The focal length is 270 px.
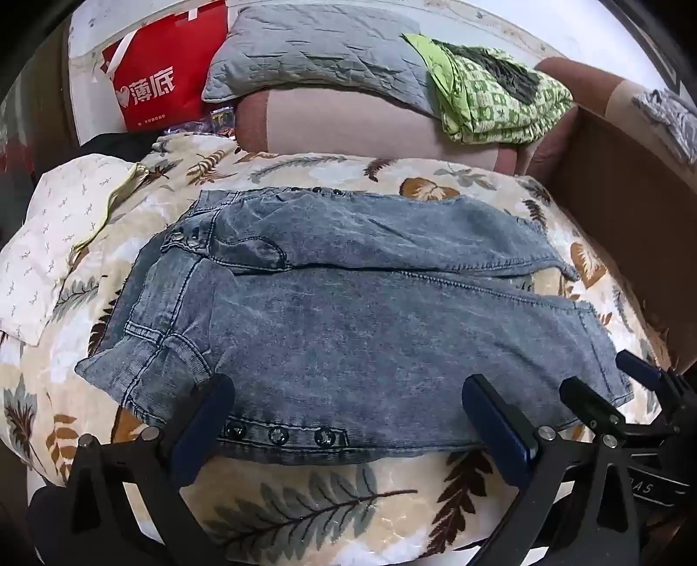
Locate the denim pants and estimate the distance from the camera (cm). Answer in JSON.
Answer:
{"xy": [349, 322], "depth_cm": 24.7}

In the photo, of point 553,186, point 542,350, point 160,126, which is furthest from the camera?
point 553,186

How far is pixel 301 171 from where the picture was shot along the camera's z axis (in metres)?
0.471

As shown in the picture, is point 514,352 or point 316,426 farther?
point 514,352

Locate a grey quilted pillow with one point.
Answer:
[314, 57]

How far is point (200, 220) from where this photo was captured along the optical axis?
11.11 inches

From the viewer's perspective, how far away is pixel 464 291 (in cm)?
28.9

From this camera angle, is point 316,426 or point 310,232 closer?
point 316,426

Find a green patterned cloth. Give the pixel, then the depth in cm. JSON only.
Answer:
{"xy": [492, 96], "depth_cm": 43.0}

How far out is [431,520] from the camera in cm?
14.8

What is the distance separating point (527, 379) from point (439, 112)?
627 mm

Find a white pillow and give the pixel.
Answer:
(57, 244)

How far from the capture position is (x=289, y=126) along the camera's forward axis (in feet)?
1.785

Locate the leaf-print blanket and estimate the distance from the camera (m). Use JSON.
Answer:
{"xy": [305, 501], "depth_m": 0.151}

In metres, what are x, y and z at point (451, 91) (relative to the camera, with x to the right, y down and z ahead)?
(0.245, -0.486, 0.451)

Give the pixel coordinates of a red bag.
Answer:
[161, 79]

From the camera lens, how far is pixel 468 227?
36.3 cm

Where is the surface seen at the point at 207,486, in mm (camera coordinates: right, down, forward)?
(-105, 141, 144)

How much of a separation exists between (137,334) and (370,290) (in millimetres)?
239

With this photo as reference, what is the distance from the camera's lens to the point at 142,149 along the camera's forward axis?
1.552ft

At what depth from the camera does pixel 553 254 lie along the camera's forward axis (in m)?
0.320

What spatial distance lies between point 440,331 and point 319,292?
0.416ft

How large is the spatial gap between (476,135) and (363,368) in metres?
0.631
